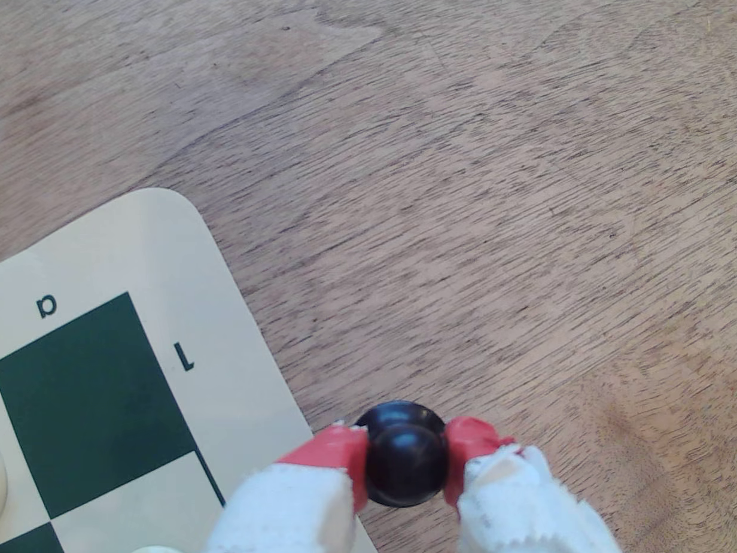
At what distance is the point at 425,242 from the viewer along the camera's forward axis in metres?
0.162

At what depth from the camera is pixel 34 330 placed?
149 mm

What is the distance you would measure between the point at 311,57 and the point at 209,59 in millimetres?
26

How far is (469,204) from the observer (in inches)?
6.52

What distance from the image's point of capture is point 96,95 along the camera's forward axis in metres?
0.172

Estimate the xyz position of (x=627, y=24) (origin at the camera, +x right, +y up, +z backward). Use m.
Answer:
(0.074, 0.074, -0.190)

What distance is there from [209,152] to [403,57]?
0.054m

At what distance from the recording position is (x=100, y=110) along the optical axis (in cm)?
17.0

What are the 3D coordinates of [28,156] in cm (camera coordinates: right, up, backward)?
(-8.5, 3.1, -16.5)

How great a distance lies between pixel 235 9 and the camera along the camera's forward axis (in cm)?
18.3

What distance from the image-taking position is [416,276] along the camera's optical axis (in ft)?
0.521

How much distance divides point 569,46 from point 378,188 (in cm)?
7.0

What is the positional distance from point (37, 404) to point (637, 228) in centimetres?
14.3

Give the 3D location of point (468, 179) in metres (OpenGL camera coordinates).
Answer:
(0.023, 0.022, -0.168)

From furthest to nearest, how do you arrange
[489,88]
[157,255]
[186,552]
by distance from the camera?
[489,88] → [157,255] → [186,552]

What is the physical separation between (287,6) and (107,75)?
0.051 m

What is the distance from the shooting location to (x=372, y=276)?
0.519 feet

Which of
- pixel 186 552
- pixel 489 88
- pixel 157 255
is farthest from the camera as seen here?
pixel 489 88

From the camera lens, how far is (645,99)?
18.0cm

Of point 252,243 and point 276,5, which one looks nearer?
point 252,243

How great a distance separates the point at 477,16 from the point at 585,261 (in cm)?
7.4

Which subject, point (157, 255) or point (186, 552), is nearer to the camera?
point (186, 552)

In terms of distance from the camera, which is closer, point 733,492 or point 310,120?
point 733,492
